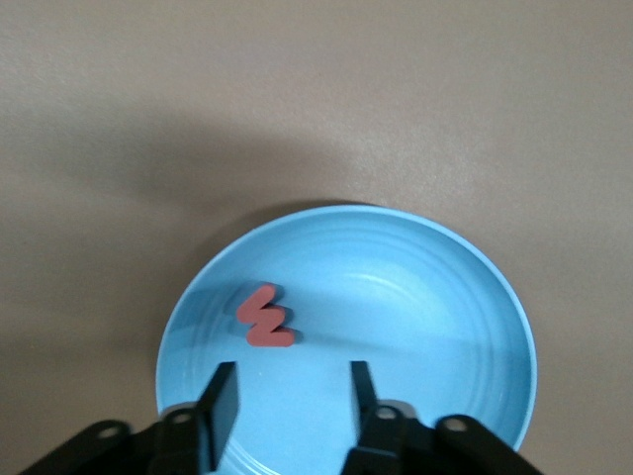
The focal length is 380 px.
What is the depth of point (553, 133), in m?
0.200
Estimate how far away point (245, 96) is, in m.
0.192
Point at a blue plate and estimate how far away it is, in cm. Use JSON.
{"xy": [381, 286], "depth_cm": 20.8}
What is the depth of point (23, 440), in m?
0.223
